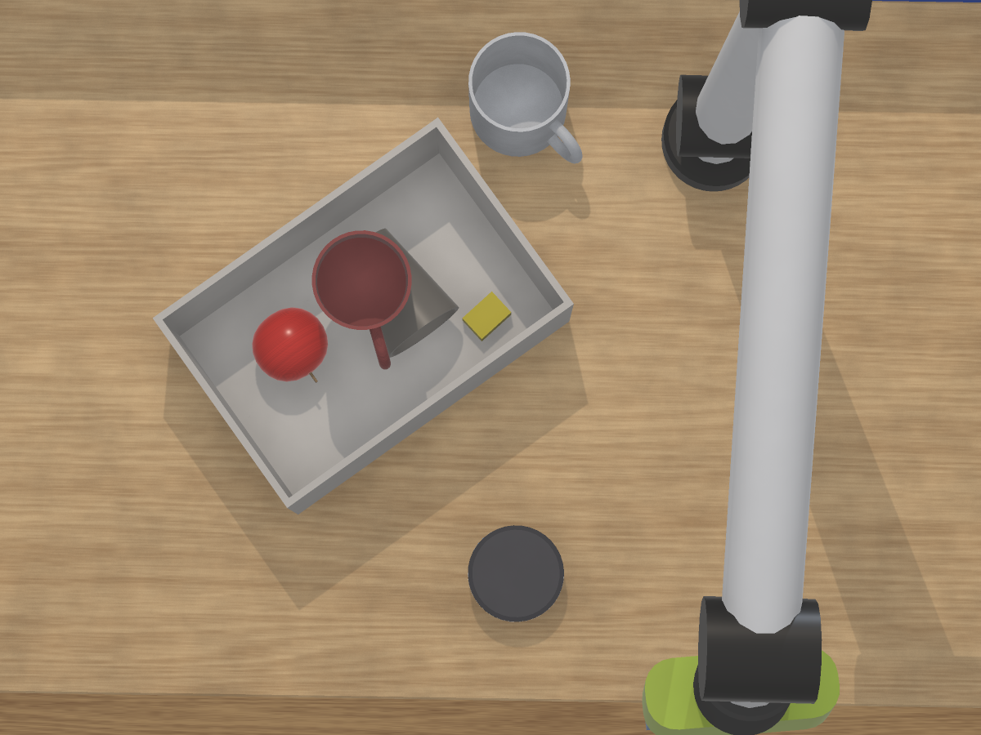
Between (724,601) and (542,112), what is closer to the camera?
(724,601)

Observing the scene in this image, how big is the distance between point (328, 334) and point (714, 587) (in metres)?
0.415

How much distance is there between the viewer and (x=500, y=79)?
2235 mm

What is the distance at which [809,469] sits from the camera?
1647 millimetres

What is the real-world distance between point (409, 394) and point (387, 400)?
21mm

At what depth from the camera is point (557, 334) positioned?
87.15 inches

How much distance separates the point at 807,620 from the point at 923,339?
605 millimetres

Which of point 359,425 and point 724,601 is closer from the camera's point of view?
point 724,601

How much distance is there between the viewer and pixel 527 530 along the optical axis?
2161 mm

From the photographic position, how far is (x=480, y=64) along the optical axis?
2.157 m

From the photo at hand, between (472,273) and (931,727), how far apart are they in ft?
3.920

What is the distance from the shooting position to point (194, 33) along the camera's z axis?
2.243 meters

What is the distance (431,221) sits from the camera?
2.222 meters

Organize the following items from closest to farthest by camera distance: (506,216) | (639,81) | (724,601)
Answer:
(724,601), (506,216), (639,81)

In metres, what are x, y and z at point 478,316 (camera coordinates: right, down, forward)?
(-0.011, -0.046, 2.194)

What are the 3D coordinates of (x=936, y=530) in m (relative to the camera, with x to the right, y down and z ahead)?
(0.400, 0.146, 2.195)

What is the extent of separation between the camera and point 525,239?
2102 mm
